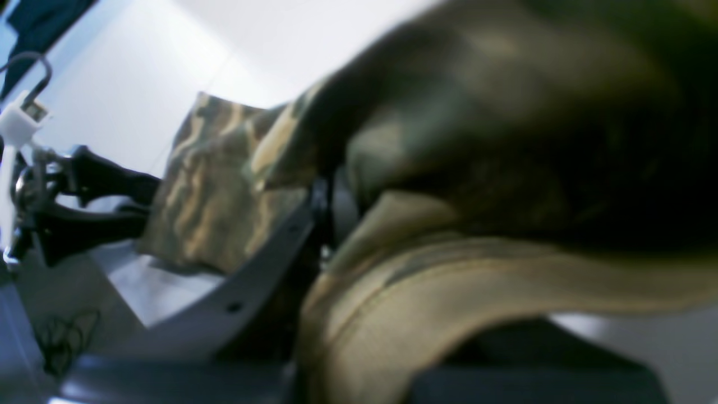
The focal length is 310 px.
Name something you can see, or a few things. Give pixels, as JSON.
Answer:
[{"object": "cloth", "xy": [505, 169]}]

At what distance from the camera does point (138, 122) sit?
0.387 metres

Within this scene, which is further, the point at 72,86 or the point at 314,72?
the point at 72,86

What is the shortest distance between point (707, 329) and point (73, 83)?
739 mm

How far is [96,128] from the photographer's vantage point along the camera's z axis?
40.8 cm

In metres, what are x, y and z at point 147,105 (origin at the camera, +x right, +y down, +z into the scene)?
(-0.272, -0.124, 0.391)

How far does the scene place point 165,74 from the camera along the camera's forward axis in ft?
1.305

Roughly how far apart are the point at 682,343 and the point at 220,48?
1.656ft

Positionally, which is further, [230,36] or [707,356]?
[230,36]

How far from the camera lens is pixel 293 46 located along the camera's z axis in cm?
34.4

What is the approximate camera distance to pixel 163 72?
400 mm

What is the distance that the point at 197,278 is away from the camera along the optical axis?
30.2 cm

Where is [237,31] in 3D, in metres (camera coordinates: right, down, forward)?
(-0.152, -0.212, 0.381)

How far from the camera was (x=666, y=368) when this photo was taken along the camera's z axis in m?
0.184

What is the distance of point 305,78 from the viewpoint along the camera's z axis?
325 mm

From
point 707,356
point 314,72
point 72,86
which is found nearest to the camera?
point 707,356

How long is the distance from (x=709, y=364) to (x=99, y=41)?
753 millimetres

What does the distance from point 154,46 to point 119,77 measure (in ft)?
0.214
